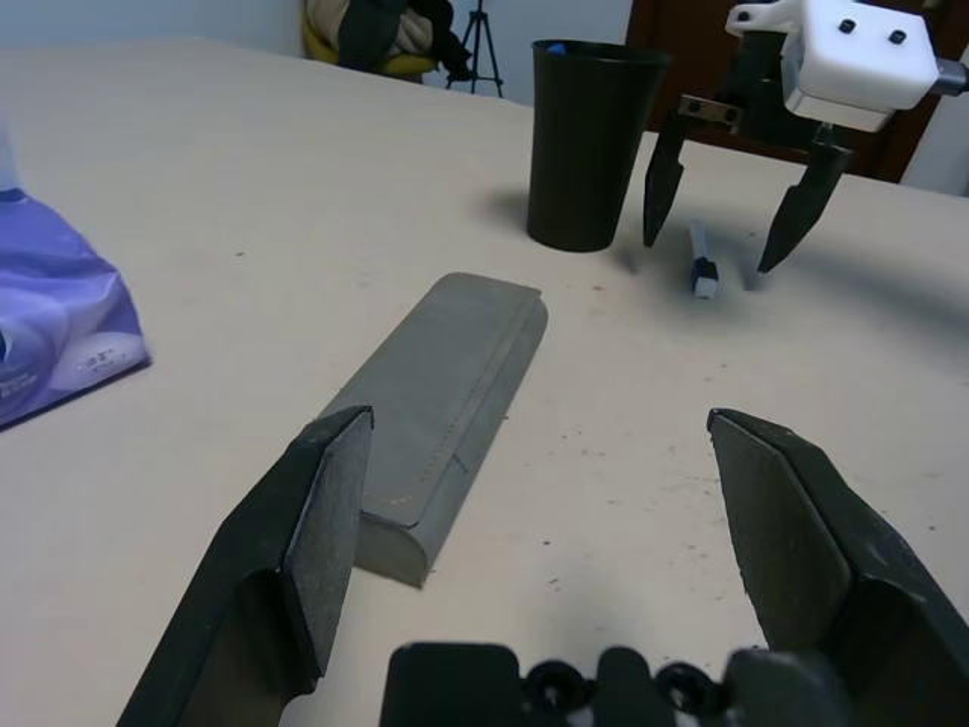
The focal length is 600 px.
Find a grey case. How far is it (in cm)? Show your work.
Position in the image: (439, 382)
Edges: (350, 381), (488, 447)
Apparent size = sqrt((488 - 350)^2 + (447 - 381)^2) = 153 px
Actual size ≈ 5.6 cm
Depth = focal length * actual size / apparent size = 600 * 5.6 / 153 = 22.0 cm
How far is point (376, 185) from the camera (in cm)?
46.6
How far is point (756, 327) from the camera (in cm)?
32.6
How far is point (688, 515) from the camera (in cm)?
21.0
